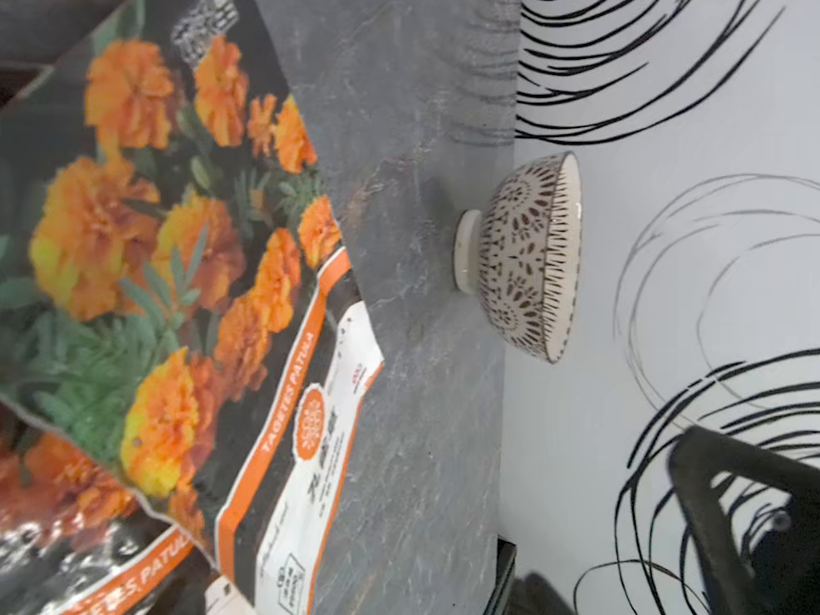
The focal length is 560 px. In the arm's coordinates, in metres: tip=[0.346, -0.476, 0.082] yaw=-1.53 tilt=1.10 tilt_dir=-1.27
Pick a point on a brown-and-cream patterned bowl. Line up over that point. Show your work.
Brown-and-cream patterned bowl: pixel (518, 247)
Spot straight below the gripper: (137, 494)
Error right in the picture ~ 0.214 m
Error up in the picture ~ 0.014 m
Picture right, in the arm's axes = (cos(yaw), sin(yaw)) = (cos(-1.53), sin(-1.53)) = (0.041, -0.999)
Picture up, in the arm's axes = (-sin(yaw), cos(yaw)) = (0.999, 0.041)
Move = error right * picture right + error up * picture up = 0.214 * (0.041, -0.999) + 0.014 * (0.999, 0.041) = (0.023, -0.213) m
Target = tip + move = (0.346, -0.476) + (0.023, -0.213) = (0.369, -0.689) m
Distance to move = sqrt(0.023**2 + (-0.213)**2) = 0.214 m
Lined up before the move (within 0.02 m)? 0.214 >= 0.02, so no
